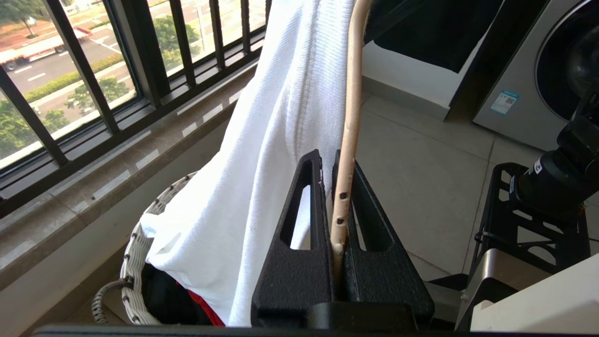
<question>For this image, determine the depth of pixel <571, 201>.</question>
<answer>16.7 inches</answer>
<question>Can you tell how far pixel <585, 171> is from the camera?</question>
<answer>15.3 inches</answer>
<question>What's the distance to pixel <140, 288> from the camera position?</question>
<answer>16.7 inches</answer>
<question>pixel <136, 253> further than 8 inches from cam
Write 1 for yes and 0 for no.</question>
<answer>1</answer>
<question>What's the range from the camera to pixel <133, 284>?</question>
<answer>16.7 inches</answer>
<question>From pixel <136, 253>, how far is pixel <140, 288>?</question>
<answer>2.0 inches</answer>
